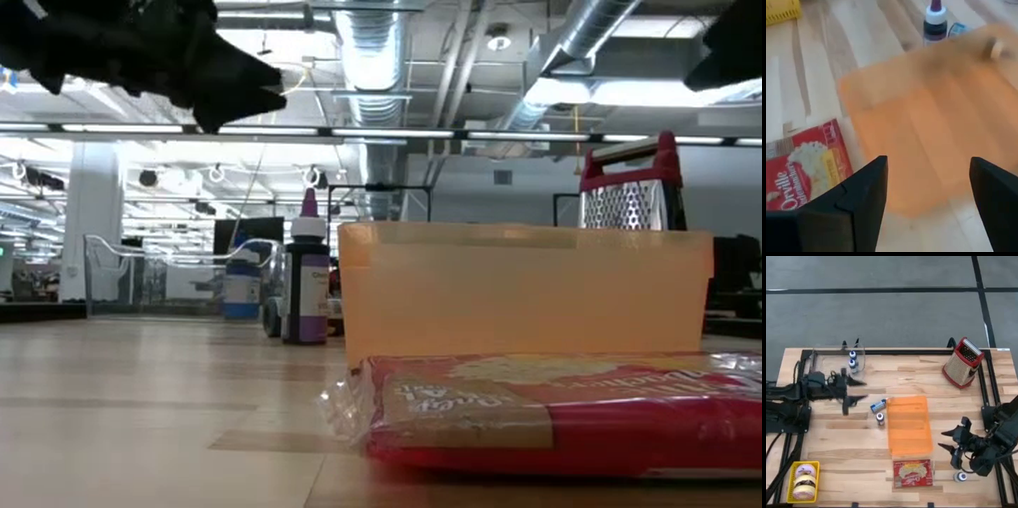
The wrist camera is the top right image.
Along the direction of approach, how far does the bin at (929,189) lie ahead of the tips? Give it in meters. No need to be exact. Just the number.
0.13
